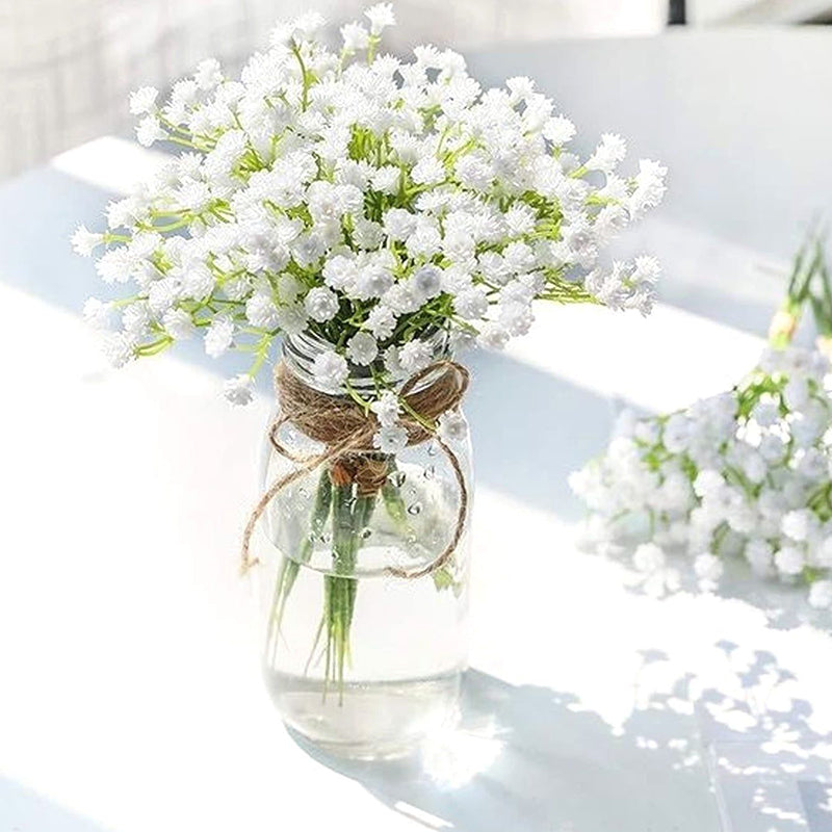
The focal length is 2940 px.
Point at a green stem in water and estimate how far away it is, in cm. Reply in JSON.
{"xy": [302, 557], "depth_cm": 116.1}
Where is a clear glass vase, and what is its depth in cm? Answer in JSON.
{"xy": [364, 586], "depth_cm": 115.7}
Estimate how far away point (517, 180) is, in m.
1.073
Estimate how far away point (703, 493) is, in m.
1.269
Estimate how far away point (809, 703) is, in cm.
122.4
